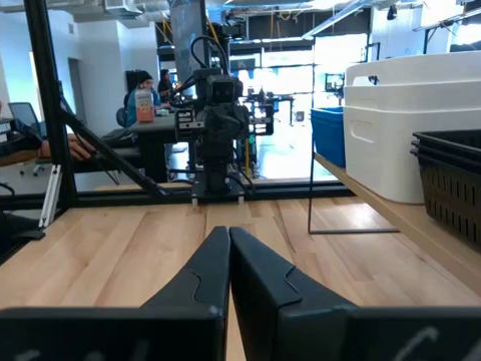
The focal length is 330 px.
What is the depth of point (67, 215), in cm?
74.7
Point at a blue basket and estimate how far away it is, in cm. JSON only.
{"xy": [327, 118], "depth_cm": 44.4}
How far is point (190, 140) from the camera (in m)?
0.595
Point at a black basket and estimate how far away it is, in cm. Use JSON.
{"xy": [474, 202], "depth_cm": 19.5}
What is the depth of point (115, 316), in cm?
3.5
